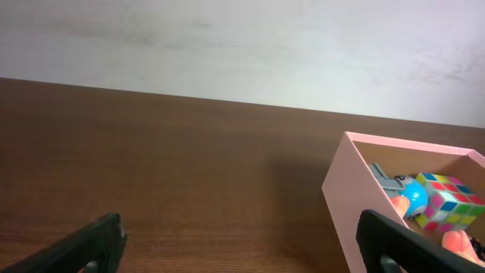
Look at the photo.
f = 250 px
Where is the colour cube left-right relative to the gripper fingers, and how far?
Right by 10.8 inches

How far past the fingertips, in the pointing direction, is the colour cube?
6.8 inches

